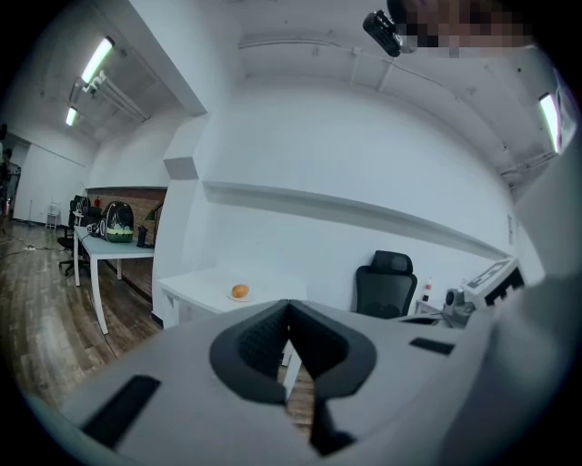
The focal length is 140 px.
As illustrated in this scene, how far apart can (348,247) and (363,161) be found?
0.73m

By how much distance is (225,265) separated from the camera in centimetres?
113.4

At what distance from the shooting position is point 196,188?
103.4 centimetres

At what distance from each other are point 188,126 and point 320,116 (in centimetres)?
126.8

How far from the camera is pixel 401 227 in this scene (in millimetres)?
1075

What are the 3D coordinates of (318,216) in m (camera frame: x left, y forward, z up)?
(-0.233, 1.129, 0.144)

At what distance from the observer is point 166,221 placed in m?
1.03

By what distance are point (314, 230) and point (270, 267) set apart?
18.53 inches

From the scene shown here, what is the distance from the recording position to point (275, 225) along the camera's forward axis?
1.14 metres

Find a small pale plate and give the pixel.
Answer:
(238, 298)

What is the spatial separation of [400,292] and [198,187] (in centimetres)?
193.0

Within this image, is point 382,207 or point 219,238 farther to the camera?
point 219,238

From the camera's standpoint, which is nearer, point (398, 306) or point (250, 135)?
point (398, 306)

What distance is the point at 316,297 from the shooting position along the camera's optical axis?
1.06 metres

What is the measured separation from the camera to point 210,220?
3.887 feet

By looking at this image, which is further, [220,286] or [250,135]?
[250,135]

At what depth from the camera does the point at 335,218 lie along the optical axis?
1.12m

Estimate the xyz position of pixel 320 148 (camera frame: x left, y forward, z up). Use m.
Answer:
(-0.244, 1.012, 0.696)
